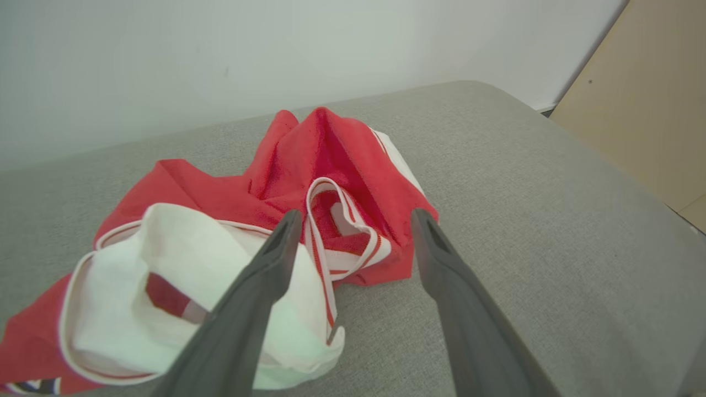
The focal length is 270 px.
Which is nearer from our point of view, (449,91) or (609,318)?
(609,318)

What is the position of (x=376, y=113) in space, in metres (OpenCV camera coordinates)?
(0.032, -0.138, 0.378)

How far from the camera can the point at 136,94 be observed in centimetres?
38.7

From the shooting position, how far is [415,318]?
8.05 inches

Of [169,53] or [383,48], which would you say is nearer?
[169,53]

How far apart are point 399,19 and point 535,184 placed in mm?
416

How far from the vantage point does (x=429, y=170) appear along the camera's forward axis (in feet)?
1.008

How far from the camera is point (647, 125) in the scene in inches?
34.11

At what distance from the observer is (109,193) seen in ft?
0.774

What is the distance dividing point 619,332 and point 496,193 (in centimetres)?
17.1

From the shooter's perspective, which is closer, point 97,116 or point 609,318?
point 609,318

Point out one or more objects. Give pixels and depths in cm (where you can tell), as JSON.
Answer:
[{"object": "garment", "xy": [220, 193]}, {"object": "beige board", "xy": [645, 111], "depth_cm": 85.6}]

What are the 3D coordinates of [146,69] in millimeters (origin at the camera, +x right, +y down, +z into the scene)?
(-299, -204, 372)

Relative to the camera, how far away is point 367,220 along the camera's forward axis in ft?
0.617

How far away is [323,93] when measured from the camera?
0.548 m

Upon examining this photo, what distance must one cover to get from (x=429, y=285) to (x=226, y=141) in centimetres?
29.4

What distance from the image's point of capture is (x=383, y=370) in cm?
18.1
